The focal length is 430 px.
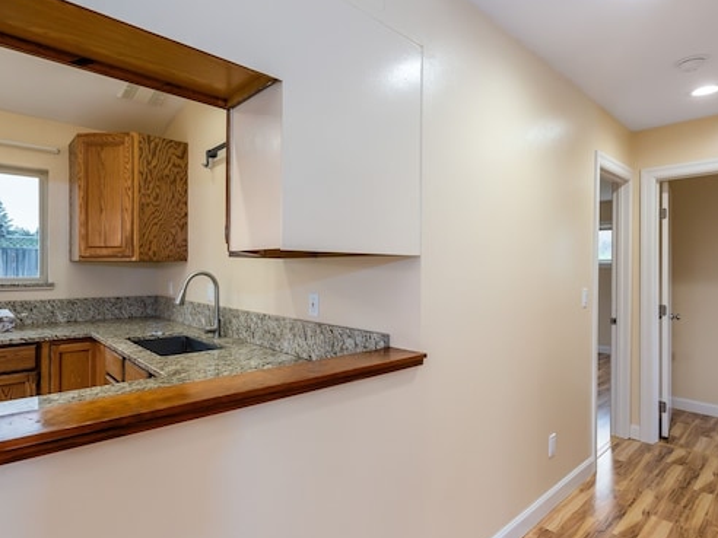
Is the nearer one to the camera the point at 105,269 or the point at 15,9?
the point at 15,9

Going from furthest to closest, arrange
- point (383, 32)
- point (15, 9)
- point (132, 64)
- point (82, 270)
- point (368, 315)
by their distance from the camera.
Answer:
1. point (82, 270)
2. point (368, 315)
3. point (383, 32)
4. point (132, 64)
5. point (15, 9)

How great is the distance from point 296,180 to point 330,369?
594 mm

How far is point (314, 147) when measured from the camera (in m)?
1.20

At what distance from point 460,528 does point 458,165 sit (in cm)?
149

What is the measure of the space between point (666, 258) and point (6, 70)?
14.7 ft

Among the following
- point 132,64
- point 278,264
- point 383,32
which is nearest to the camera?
point 132,64

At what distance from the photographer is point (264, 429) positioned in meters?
1.19

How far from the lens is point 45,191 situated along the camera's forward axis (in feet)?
10.3

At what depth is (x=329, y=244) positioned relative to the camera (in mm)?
1265

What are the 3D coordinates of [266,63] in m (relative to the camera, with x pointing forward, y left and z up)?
(1.10, 0.24, 0.52)

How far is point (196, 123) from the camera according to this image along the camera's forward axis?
2.94 meters

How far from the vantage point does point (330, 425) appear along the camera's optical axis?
1356 mm

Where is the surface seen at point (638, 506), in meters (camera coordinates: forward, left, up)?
(2.47, -1.54, -1.32)

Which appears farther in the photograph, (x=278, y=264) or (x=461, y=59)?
(x=278, y=264)

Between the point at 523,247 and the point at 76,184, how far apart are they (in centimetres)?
304

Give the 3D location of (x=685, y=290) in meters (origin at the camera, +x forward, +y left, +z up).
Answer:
(4.07, -2.94, -0.20)

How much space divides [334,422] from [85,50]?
1.21 m

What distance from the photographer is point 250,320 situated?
7.84 feet

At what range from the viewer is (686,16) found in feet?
6.24

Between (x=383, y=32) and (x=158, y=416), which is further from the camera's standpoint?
(x=383, y=32)

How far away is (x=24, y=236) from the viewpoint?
10.0 feet

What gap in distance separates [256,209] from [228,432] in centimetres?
61
